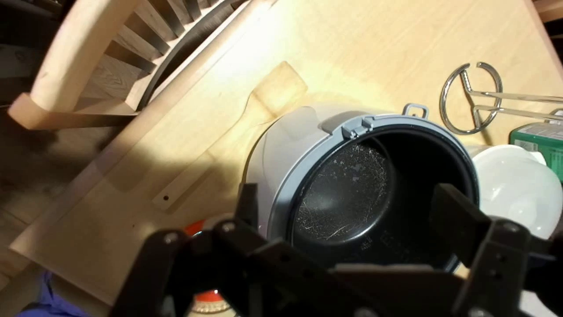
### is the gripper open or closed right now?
the gripper is open.

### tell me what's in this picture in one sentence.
a cooker with a dark inner pot lies on its side on a light wooden table, with a wooden spatula, metal tongs and a white bowl around it and a wooden chair nearby.

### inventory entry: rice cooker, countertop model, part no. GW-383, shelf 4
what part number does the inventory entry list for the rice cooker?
the part number listed is GW-383.

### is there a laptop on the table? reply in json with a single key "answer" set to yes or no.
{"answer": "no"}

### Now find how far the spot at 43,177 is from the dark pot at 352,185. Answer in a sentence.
My estimate is 117.0 centimetres.

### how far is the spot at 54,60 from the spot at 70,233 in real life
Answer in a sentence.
I get 27.0 centimetres.

